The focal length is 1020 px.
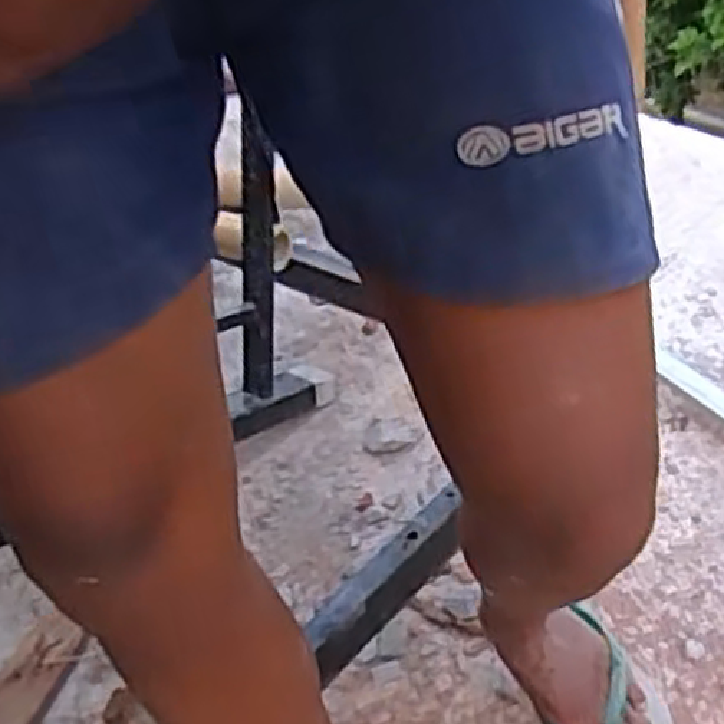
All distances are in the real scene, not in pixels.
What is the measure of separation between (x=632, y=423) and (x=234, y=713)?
0.368 metres

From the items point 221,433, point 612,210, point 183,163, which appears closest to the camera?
point 612,210

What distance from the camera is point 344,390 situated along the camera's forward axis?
4.974 feet

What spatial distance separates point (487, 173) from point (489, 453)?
134 mm

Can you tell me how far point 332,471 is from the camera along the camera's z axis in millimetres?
1387

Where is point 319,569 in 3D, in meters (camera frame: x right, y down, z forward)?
(-0.047, 0.254, 1.258)

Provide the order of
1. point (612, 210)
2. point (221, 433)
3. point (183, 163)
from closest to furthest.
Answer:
point (612, 210)
point (183, 163)
point (221, 433)

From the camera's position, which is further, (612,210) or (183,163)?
(183,163)

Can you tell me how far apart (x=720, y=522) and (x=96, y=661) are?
2.458 ft

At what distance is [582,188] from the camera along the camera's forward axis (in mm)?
457

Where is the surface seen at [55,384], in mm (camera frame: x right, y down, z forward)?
(-150, 13, 549)

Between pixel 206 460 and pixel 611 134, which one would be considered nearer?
pixel 611 134

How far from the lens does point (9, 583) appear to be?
1.282 m

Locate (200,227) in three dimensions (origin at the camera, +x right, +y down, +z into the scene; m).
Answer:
(-0.082, -0.070, 0.571)

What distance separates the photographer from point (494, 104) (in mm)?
455

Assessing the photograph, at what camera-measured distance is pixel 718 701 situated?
3.325ft

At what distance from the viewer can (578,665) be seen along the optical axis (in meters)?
0.917

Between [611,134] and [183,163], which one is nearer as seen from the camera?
[611,134]

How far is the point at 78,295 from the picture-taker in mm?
537

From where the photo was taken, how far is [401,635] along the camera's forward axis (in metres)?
1.142

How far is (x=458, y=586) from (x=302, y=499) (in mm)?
265

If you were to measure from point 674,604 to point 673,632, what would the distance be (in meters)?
0.044

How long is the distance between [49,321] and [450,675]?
0.706m
